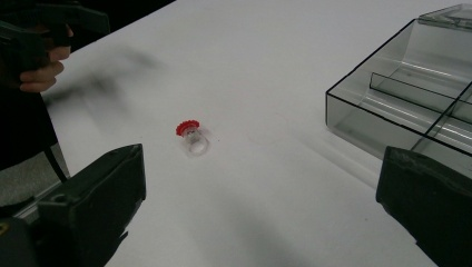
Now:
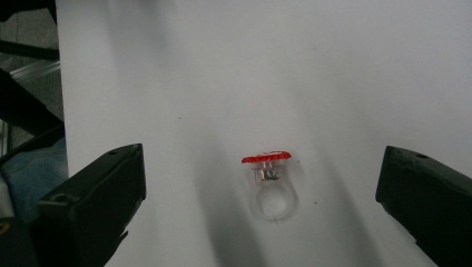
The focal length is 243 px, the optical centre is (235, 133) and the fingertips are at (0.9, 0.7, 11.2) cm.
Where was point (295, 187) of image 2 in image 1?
[207, 138]
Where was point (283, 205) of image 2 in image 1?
[202, 146]
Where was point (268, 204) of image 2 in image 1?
[195, 149]
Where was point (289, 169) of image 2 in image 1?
[203, 133]
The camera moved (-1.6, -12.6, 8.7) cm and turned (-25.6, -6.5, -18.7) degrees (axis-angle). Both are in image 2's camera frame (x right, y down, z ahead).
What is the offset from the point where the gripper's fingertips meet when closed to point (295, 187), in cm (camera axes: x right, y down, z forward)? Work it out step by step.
Same point in image 1: (207, 138)
Lens distortion: small
With the camera's turn undone = (207, 138) rotated by (25.6, 6.5, 18.7) degrees = (252, 19)
Shift in y = 19 - 187 = -168 px
Pixels from centre = 19 - 133 = -114 px
Depth = (focal length × move down - pixels from centre × move ahead) / shift = (243 × (-12.6) - (-114) × 8.7) / (-168) = (-3061.8 - (-991.8)) / (-168) = -2070 / (-168) = 12.3 cm
Right of the camera = (x - centre x) × depth / focal length = (295 - 235) × 12.3 / 243 = 3.0 cm
Down from the camera = (y - centre y) × depth / focal length = (187 - 133) × 12.3 / 243 = 2.7 cm
From the fingertips = (right, down, depth) - fingertips = (3.0, 2.7, 12.3) - (0.9, 0.7, 11.2) = (2.1, 2.0, 1.1) cm
Is that point where the fingertips would close? no
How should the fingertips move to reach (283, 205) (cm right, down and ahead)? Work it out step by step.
Same point in image 1: (202, 146)
Lens distortion: small
With the camera's turn undone = (202, 146) rotated by (25.6, 6.5, 18.7) degrees = (244, 27)
Shift in y = 27 - 205 = -178 px
Pixels from centre = 27 - 133 = -106 px
Depth = (focal length × move down - pixels from centre × move ahead) / shift = (243 × (-12.6) - (-106) × 8.7) / (-178) = (-3061.8 - (-922.2)) / (-178) = -2139.6 / (-178) = 12.0 cm
Right of the camera = (x - centre x) × depth / focal length = (283 - 235) × 12.0 / 243 = 2.4 cm
Down from the camera = (y - centre y) × depth / focal length = (205 - 133) × 12.0 / 243 = 3.6 cm
From the fingertips = (right, down, depth) - fingertips = (2.4, 3.6, 12.0) - (0.9, 0.7, 11.2) = (1.5, 2.9, 0.8) cm
Is that point where the fingertips would close? no
